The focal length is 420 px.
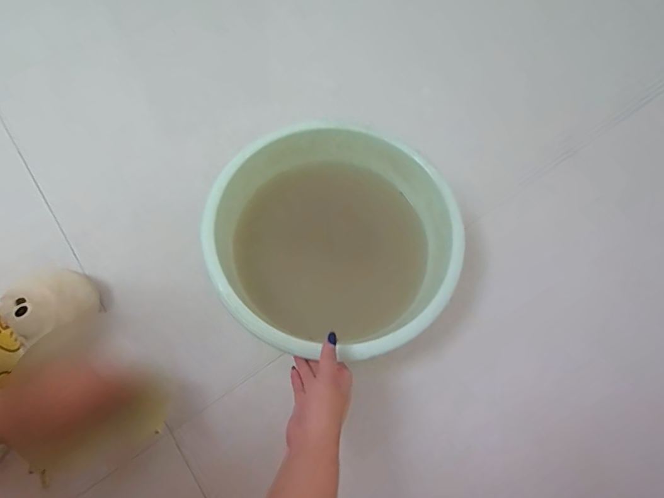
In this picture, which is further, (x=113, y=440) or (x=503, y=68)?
(x=503, y=68)

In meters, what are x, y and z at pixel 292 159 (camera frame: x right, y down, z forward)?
(-0.061, -0.137, 0.652)

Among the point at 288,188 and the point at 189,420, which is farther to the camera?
the point at 288,188

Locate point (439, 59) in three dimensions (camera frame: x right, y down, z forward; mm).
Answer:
(434, -764, 1709)

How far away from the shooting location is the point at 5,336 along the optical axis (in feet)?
1.538

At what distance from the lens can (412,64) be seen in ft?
5.807

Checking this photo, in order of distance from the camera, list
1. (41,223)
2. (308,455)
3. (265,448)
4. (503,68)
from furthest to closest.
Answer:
(41,223)
(503,68)
(265,448)
(308,455)

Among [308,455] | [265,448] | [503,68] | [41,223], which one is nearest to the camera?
[308,455]

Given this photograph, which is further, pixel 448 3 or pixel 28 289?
pixel 448 3

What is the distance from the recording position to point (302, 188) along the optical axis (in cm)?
66.6

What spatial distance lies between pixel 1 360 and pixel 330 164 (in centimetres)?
48.0

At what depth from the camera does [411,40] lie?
1726 mm

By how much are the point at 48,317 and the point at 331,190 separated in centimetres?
41.9

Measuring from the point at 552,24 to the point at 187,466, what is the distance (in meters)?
1.598

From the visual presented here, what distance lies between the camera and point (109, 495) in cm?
52.1

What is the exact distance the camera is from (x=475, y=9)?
159.4 centimetres

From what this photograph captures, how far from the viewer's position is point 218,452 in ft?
1.775

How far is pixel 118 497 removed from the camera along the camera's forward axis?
20.53 inches

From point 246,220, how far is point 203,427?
30.5 cm

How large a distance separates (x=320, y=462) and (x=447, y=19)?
174.6 centimetres

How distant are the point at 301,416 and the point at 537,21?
5.096ft

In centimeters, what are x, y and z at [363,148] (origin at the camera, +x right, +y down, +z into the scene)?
(4.7, -15.2, 64.0)

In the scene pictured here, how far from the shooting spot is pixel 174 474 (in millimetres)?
533
